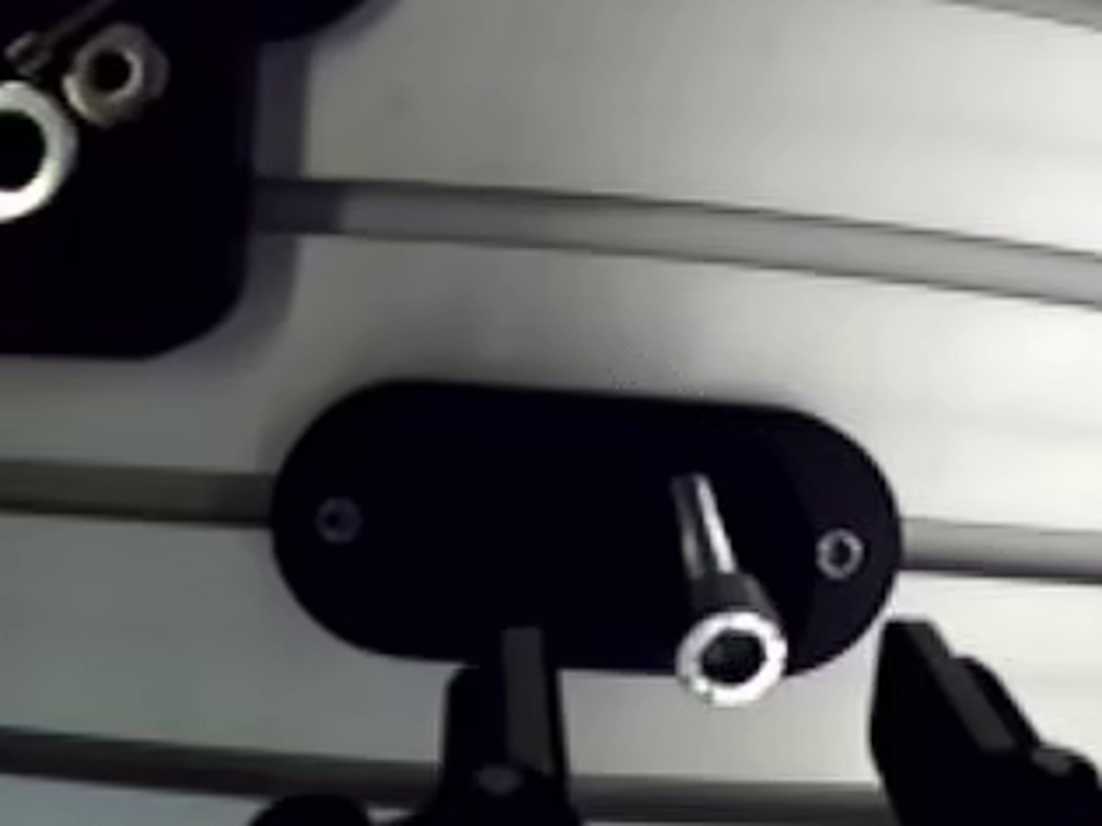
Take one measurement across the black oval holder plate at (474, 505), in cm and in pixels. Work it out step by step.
Physical span ≈ 10.3 cm
Edges: (273, 512), (898, 550)
Span in pixels = √((898 − 273)² + (550 − 512)²) = 626 px
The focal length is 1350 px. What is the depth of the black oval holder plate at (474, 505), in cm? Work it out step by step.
Depth = focal length × physical span ÷ span in pixels = 1350 × 10.3 ÷ 626 = 22.2 cm
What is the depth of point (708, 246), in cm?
22.3
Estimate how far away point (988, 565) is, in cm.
23.5
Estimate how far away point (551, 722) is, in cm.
15.0
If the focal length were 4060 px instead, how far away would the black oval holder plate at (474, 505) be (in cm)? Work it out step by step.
Depth = focal length × physical span ÷ span in pixels = 4060 × 10.3 ÷ 626 = 66.8 cm
